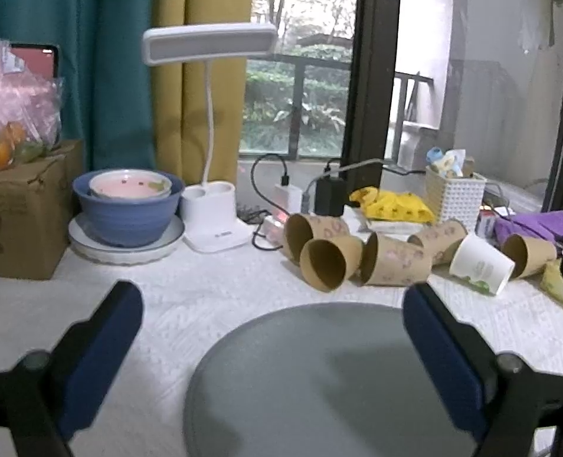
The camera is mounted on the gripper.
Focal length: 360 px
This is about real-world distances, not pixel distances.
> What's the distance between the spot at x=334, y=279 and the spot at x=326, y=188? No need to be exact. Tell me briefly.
19 cm
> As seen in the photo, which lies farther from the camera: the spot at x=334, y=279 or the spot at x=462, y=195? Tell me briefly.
The spot at x=462, y=195 is the farther one.
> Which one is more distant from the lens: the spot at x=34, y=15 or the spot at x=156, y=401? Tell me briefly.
The spot at x=34, y=15 lies farther out.
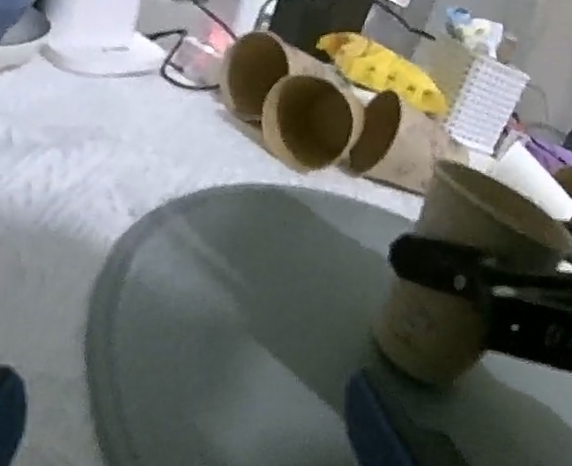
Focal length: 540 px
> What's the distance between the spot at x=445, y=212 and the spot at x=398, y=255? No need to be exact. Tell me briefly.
3 cm
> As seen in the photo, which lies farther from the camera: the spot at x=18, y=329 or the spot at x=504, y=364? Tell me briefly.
The spot at x=504, y=364 is the farther one.
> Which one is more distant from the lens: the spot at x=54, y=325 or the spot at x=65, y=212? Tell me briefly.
The spot at x=65, y=212 lies farther out.
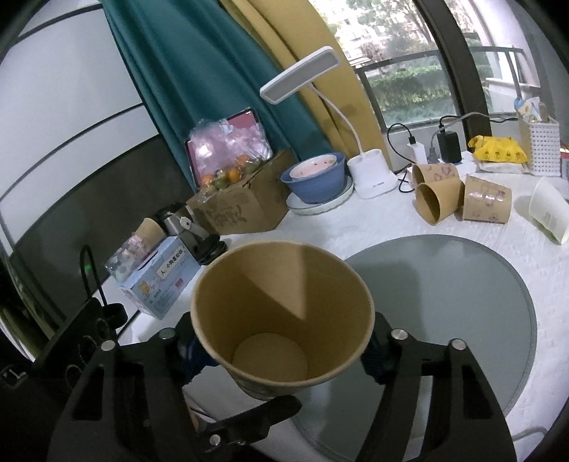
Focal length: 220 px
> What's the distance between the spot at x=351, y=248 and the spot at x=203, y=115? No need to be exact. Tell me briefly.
61 cm
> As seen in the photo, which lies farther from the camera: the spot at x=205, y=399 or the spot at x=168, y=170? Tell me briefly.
The spot at x=168, y=170 is the farther one.
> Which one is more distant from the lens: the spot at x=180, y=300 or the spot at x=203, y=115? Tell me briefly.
The spot at x=203, y=115 lies farther out.
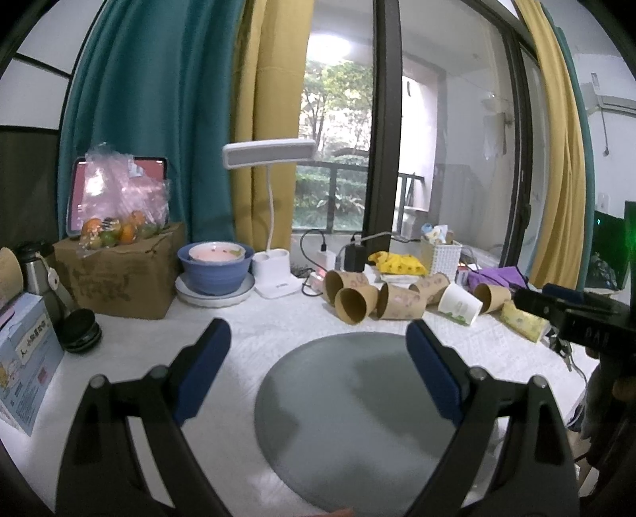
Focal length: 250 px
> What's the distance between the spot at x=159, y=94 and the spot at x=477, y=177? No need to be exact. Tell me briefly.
113 cm
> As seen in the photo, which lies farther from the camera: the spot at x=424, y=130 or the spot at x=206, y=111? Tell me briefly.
The spot at x=424, y=130 is the farther one.
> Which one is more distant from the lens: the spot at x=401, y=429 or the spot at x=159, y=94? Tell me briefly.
The spot at x=159, y=94 lies farther out.
